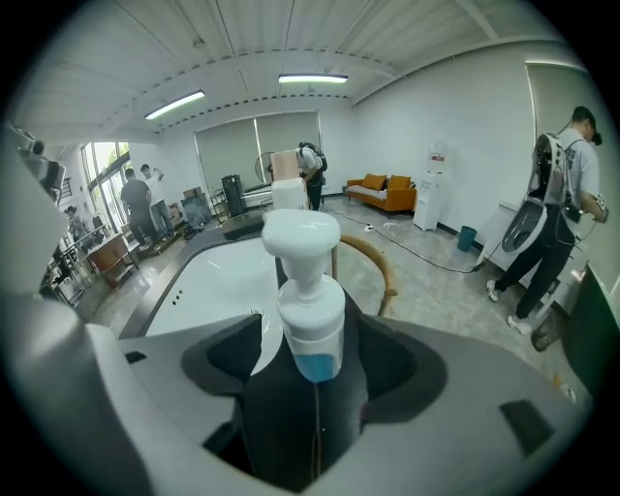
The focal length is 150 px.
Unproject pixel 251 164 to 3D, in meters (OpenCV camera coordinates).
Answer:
(-1.566, -2.210, 3.501)

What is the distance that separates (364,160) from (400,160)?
1.241 metres

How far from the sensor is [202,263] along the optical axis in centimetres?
43.3

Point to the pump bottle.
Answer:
[310, 300]

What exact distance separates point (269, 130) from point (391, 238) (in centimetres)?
389.4

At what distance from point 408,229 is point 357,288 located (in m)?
1.513

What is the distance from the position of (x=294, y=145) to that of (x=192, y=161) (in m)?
2.890

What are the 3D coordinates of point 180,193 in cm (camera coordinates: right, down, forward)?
(-369.4, -151.2, 325.7)

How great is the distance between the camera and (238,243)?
0.491 metres

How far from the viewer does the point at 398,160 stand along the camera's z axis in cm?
240.4

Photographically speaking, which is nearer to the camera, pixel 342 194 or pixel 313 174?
pixel 313 174

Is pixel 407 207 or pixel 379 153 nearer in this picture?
pixel 407 207

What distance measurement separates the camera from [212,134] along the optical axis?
2.907 metres

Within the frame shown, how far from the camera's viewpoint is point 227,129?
9.653 ft

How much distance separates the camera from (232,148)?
126.22 inches

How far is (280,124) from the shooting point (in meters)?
3.161

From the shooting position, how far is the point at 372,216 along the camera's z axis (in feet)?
8.398

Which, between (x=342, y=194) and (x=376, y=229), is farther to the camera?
(x=342, y=194)
